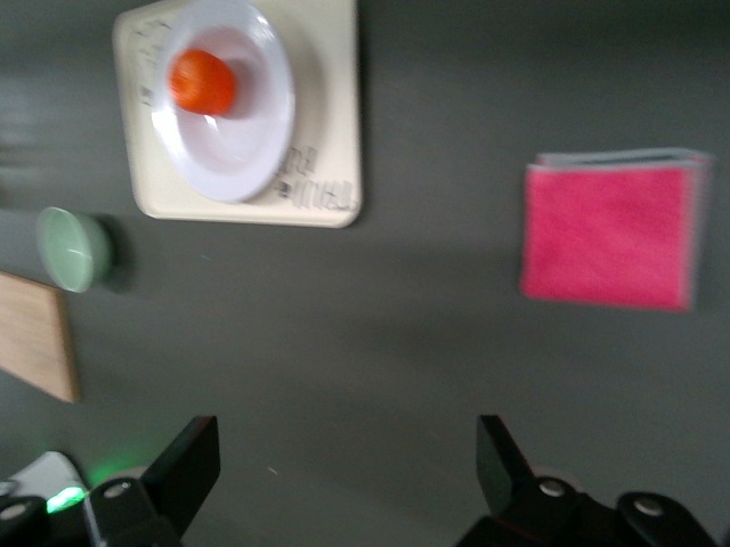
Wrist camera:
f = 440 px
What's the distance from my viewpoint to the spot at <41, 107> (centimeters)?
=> 73.7cm
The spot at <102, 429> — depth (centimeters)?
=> 87.9cm
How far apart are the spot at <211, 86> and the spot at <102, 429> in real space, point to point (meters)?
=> 0.749m
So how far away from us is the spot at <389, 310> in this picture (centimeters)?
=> 47.8cm
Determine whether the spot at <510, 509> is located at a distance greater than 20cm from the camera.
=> no
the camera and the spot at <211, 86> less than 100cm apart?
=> yes
